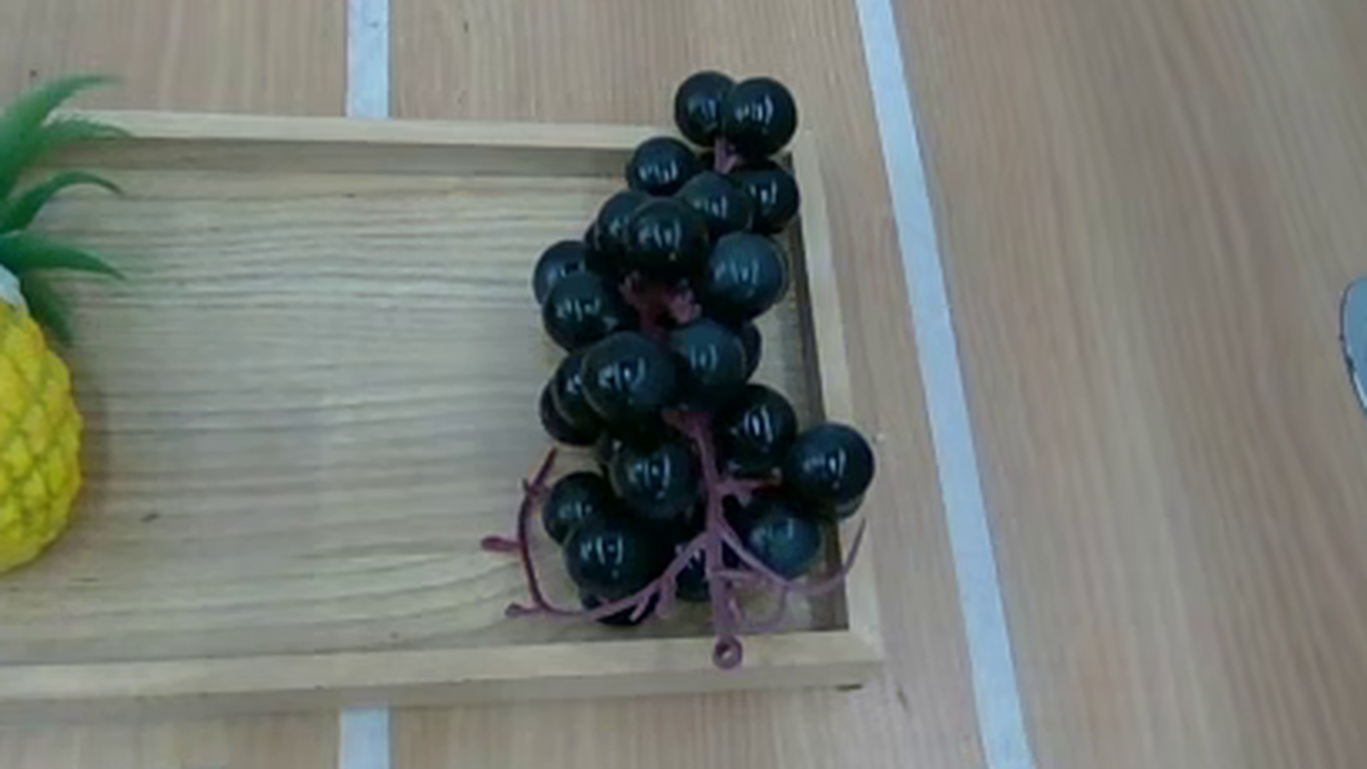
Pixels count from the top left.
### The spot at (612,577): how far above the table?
approximately 42 millimetres

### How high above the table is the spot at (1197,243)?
approximately 0 millimetres

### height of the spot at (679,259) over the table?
approximately 60 millimetres

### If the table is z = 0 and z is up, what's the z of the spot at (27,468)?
approximately 52 millimetres

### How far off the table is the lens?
approximately 334 millimetres

